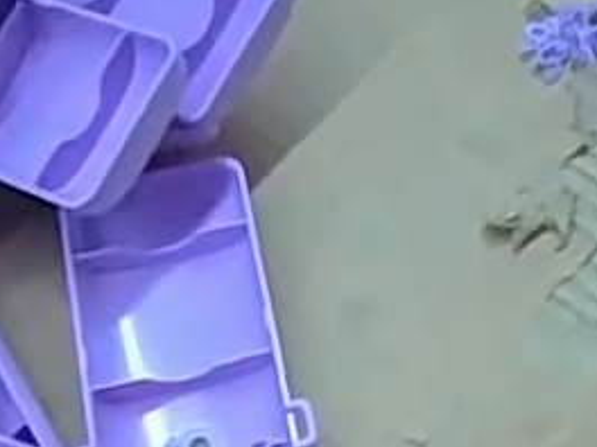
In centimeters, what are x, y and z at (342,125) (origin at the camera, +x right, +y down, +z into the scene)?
(1.1, -2.5, 34.2)

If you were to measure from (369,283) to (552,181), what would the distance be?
0.171 ft

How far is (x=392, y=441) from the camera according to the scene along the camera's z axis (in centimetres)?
30.1

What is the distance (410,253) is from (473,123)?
0.132 ft

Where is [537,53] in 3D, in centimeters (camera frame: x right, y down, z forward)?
(6.1, -4.4, 34.3)

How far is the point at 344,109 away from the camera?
13.54 inches

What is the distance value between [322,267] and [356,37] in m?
0.067

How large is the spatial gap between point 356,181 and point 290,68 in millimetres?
38

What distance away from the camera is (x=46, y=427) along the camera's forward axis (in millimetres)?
283

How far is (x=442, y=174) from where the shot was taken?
33.2 cm

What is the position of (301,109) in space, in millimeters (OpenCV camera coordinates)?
(1, -29, 344)

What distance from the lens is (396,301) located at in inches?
12.52

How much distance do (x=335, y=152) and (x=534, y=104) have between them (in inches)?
2.06

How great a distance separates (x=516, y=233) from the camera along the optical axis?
1.050 feet

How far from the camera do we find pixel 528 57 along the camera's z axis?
344 millimetres

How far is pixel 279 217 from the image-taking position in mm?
331

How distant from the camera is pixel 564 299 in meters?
0.313

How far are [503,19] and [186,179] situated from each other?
96 mm
